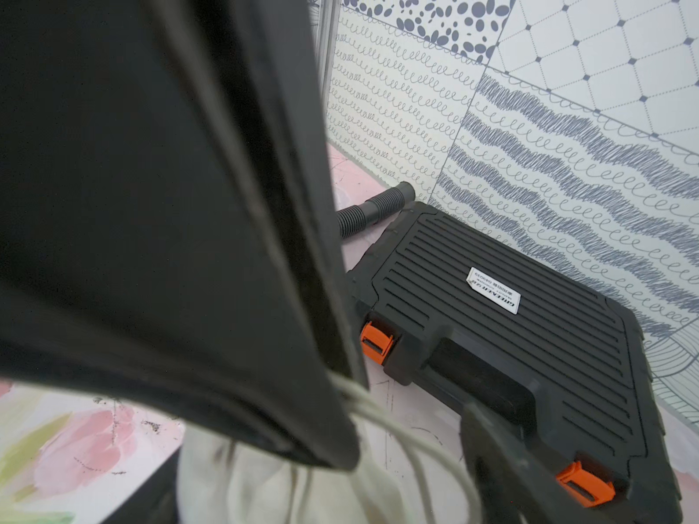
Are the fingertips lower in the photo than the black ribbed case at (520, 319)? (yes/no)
Yes.
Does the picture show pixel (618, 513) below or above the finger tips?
Pixel (618, 513) appears below the finger tips in the picture.
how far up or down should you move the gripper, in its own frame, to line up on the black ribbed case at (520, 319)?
The up/down offset of the black ribbed case at (520, 319) from the tool axis, in the end effector's frame, is 14.1 centimetres down.
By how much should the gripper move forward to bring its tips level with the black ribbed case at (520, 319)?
The axial distance from the jaws to the black ribbed case at (520, 319) is 23.5 centimetres.
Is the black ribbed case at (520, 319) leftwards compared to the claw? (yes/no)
No.
